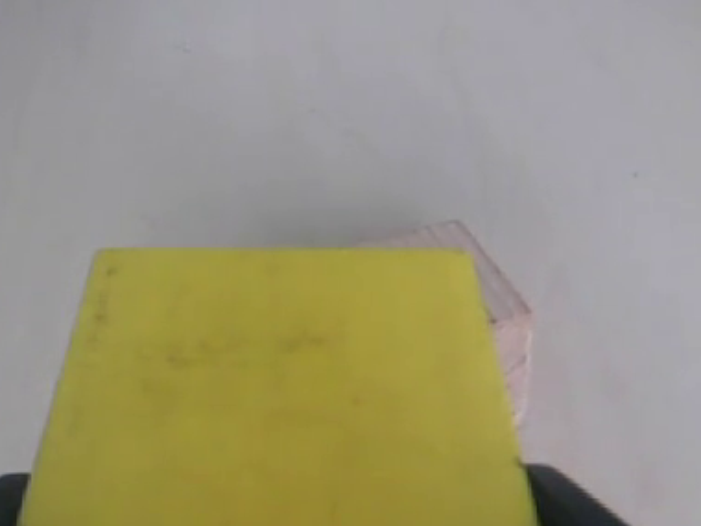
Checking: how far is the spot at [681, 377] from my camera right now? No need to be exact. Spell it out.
Twelve inches.
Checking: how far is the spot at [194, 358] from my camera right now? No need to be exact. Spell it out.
Four inches.
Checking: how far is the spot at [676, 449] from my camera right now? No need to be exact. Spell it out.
Eleven inches.
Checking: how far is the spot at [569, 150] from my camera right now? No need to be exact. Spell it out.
Sixteen inches.
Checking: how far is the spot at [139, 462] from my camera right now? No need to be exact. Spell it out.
Four inches.
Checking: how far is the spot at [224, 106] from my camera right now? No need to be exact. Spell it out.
Nineteen inches.
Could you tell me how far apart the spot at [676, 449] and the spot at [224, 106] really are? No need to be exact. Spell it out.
Eleven inches.
